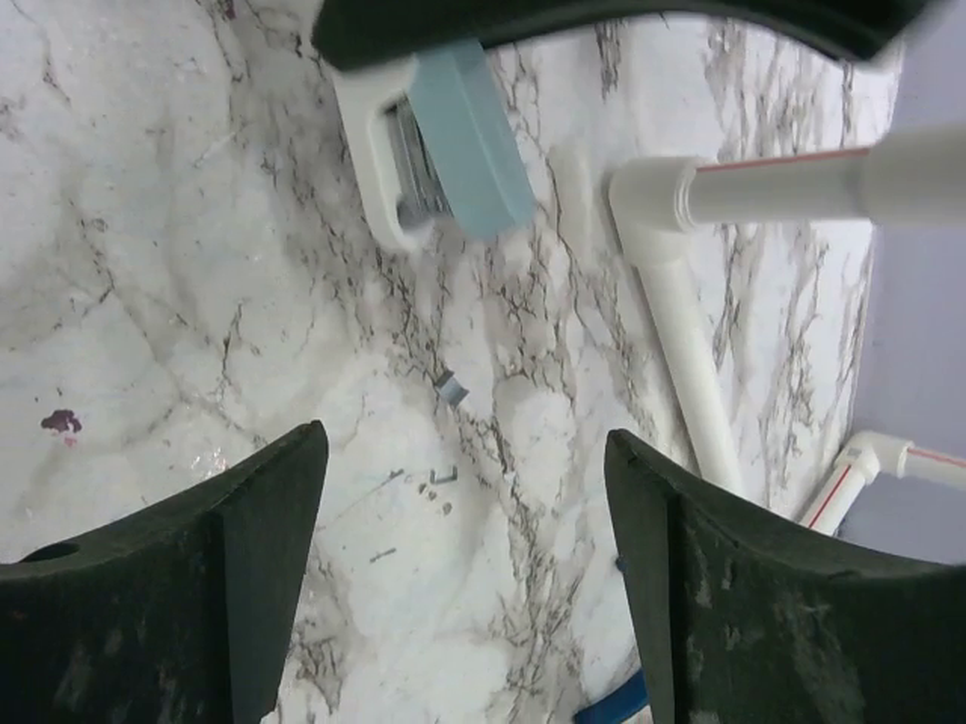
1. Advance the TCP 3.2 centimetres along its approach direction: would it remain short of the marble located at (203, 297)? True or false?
true
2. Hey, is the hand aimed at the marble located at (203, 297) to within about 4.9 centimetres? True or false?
false
